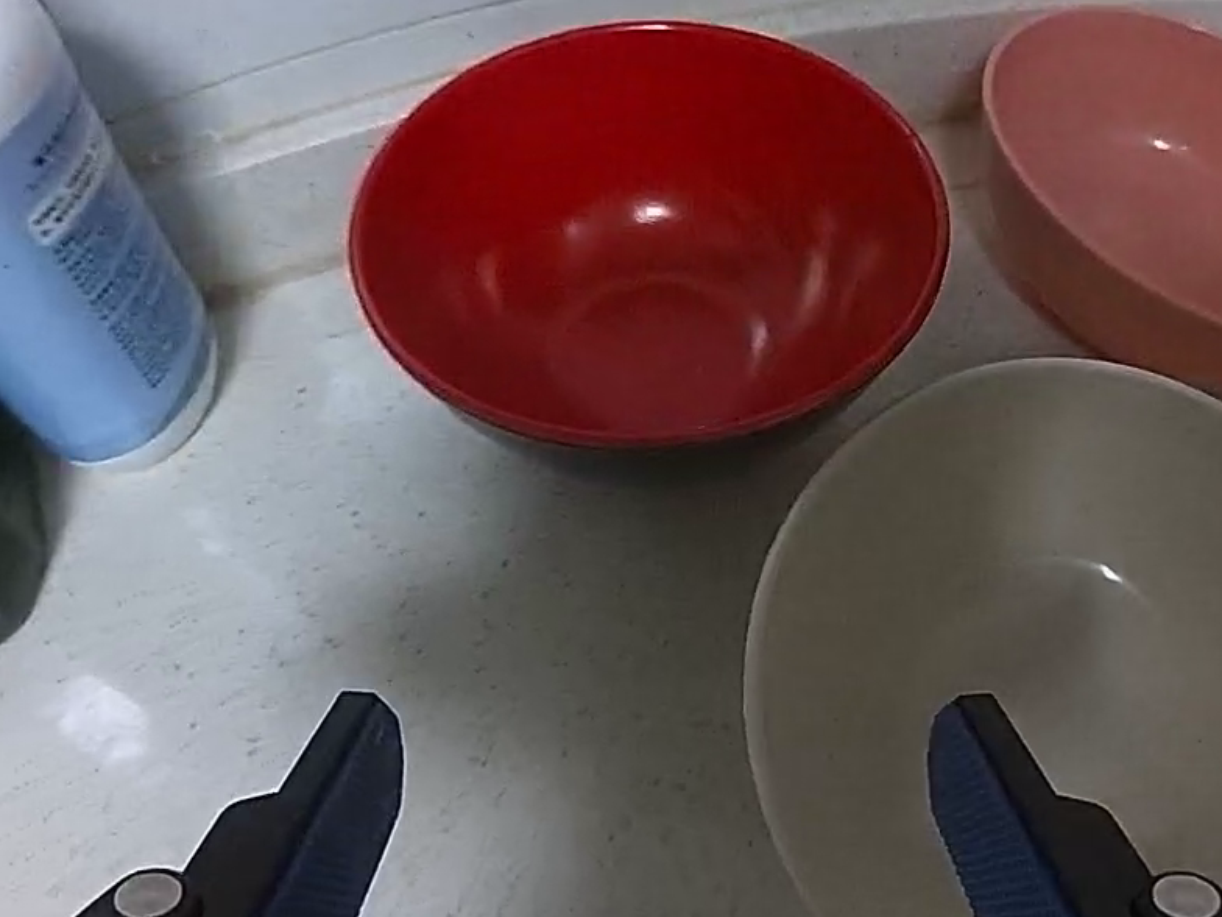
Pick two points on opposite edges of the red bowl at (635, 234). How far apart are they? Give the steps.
Real span ≈ 11.3 cm
Edge pixels: (349, 235), (948, 235)
Span in the image = 948 - 349 = 599 px
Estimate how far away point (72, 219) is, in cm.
15.6
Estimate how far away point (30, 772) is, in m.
0.177
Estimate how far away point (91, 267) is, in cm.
16.6
